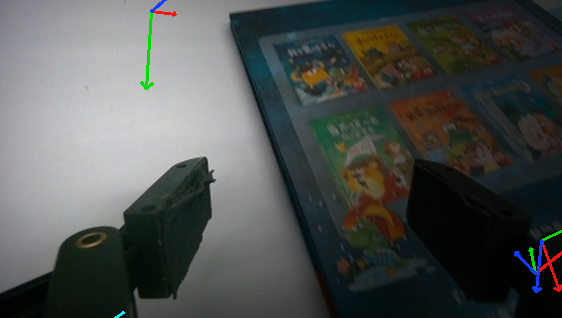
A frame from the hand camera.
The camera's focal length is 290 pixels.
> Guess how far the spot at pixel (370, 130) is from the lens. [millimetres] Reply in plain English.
From the look of it, the spot at pixel (370, 130) is 153 mm from the camera.
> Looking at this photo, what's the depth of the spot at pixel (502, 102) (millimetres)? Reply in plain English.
The spot at pixel (502, 102) lies at roughly 165 mm from the camera.
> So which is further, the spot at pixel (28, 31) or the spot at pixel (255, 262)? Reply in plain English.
Of the spot at pixel (28, 31) and the spot at pixel (255, 262), the camera is farther from the spot at pixel (28, 31).
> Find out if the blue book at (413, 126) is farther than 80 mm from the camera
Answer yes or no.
yes
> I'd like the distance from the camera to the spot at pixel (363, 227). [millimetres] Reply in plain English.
Seen from the camera, the spot at pixel (363, 227) lies at a depth of 126 mm.
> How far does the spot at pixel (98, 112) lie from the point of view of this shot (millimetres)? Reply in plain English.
In camera coordinates, the spot at pixel (98, 112) has a depth of 136 mm.
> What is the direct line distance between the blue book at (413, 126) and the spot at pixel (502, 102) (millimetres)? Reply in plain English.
Straight-line distance, the blue book at (413, 126) to the spot at pixel (502, 102): 59 mm.
